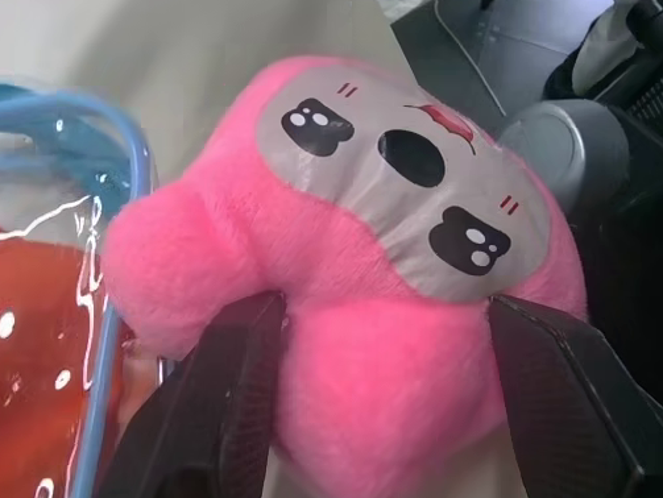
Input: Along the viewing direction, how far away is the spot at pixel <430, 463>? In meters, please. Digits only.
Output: 0.091
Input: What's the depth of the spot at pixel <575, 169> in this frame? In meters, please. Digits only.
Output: 0.320
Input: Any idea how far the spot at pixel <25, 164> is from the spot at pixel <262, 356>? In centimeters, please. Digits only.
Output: 12.7
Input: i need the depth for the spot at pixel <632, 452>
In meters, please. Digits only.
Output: 0.057
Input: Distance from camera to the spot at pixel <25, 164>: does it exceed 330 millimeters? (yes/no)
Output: no
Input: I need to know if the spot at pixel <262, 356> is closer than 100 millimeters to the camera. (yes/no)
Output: yes
